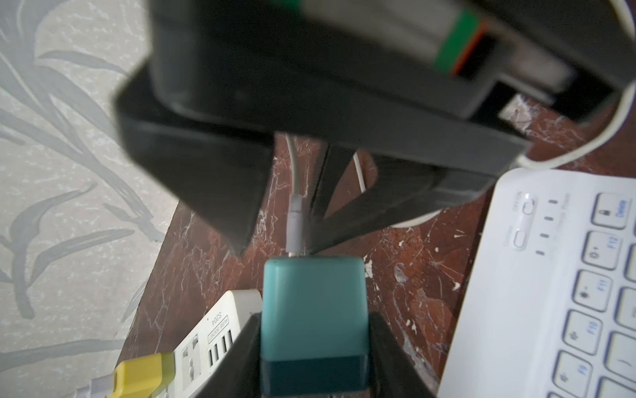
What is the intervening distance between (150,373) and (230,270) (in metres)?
0.106

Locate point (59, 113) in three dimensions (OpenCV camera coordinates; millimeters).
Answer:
(-380, -116, 329)

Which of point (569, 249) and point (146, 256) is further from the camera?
point (146, 256)

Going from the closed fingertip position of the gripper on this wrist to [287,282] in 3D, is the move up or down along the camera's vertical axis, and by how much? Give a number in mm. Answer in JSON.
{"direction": "up", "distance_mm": 23}

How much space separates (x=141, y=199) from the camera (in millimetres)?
415

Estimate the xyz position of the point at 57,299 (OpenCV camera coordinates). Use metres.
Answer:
(-0.424, 0.155, 0.364)

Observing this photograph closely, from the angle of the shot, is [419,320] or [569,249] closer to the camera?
[569,249]

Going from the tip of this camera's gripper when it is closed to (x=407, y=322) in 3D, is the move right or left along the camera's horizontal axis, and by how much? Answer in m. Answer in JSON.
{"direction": "right", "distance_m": 0.056}

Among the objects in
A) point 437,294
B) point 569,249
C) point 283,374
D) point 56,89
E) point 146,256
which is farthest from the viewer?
point 146,256

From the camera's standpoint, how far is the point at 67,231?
0.357 m

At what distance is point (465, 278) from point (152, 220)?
1.660 feet

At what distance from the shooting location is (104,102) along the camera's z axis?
35.8 cm

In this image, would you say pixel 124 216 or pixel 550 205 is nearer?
pixel 550 205

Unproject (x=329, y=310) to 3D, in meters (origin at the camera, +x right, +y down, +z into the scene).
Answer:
(0.004, 0.037, 0.079)

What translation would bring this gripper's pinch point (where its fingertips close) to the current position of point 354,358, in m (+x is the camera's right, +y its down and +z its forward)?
(0.013, 0.002, -0.018)

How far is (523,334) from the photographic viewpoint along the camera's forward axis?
103 millimetres

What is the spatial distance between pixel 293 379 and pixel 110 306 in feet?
1.717

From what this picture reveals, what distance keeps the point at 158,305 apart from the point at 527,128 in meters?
0.483

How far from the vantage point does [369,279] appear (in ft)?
0.522

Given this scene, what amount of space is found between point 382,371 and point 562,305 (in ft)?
0.309

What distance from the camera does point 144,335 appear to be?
358mm

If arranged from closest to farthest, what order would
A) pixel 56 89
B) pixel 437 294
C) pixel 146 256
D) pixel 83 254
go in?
pixel 437 294, pixel 56 89, pixel 83 254, pixel 146 256

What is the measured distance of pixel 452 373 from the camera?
0.378 ft

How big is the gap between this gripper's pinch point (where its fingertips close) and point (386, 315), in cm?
7.1

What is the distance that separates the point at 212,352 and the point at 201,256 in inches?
5.74

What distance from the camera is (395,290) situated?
14.6 centimetres

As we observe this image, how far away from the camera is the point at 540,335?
0.328ft
